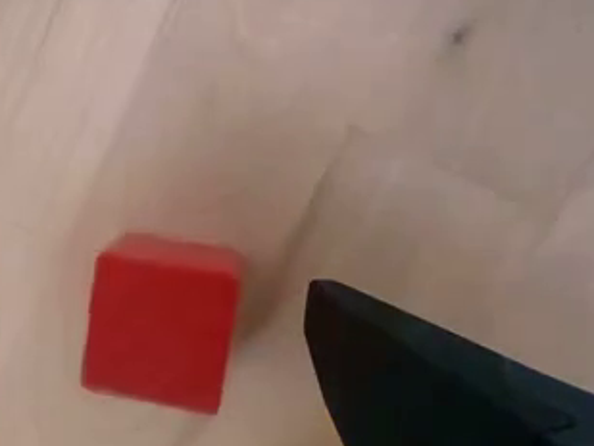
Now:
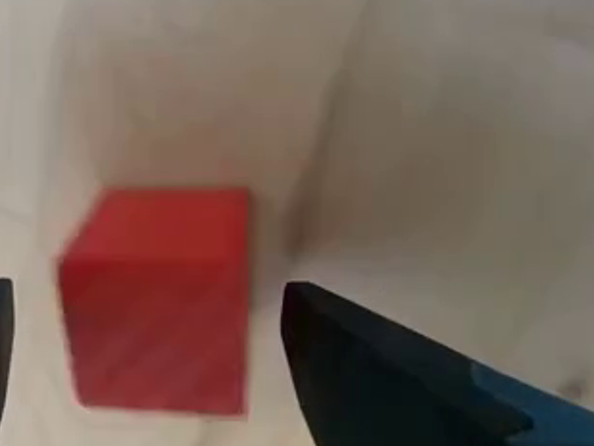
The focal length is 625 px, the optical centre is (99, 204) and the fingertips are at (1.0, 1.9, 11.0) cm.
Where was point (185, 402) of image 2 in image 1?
[173, 397]
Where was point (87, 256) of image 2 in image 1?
[113, 270]
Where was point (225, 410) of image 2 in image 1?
[204, 409]
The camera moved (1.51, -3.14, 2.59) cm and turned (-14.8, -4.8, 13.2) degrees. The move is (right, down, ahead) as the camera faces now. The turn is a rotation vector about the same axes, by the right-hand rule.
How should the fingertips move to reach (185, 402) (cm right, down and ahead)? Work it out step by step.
Same point in image 1: (173, 397)
Lens distortion: small
Without the rotation = (173, 397) rotated by (14.8, 4.8, -13.2) degrees = (246, 206)
Parallax in y = 206 - 402 = -196 px
Pixels from centre = 206 - 204 = 2 px
Depth = (focal length × move down - pixels from centre × move ahead) / parallax = (625 × (-3.14) - 2 × 2.59) / (-196) = (-1962.5 - 5.18) / (-196) = -1967.68 / (-196) = 10.0 cm
Right of the camera = (x - centre x) × depth / focal length = (185 - 99) × 10.0 / 625 = 1.4 cm
Down from the camera = (y - centre y) × depth / focal length = (402 - 204) × 10.0 / 625 = 3.2 cm
Offset = (right, down, depth) - fingertips = (1.4, 3.2, 10.0) - (1.0, 1.9, 11.0) = (0.4, 1.3, -1.0) cm
Would the fingertips close on that exact spot? yes
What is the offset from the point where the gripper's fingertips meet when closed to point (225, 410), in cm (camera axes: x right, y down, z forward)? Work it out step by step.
Same point in image 1: (204, 409)
Lens distortion: small
Without the rotation = (204, 409) rotated by (14.8, 4.8, -13.2) degrees = (278, 210)
Parallax in y = 210 - 410 = -200 px
Pixels from centre = 210 - 204 = 6 px
Depth = (focal length × move down - pixels from centre × move ahead) / parallax = (625 × (-3.14) - 6 × 2.59) / (-200) = (-1962.5 - 15.54) / (-200) = -1978.04 / (-200) = 9.9 cm
Right of the camera = (x - centre x) × depth / focal length = (225 - 99) × 9.9 / 625 = 2.0 cm
Down from the camera = (y - centre y) × depth / focal length = (410 - 204) × 9.9 / 625 = 3.3 cm
Offset = (right, down, depth) - fingertips = (2.0, 3.3, 9.9) - (1.0, 1.9, 11.0) = (1.0, 1.4, -1.1) cm
Would the fingertips close on that exact spot? yes
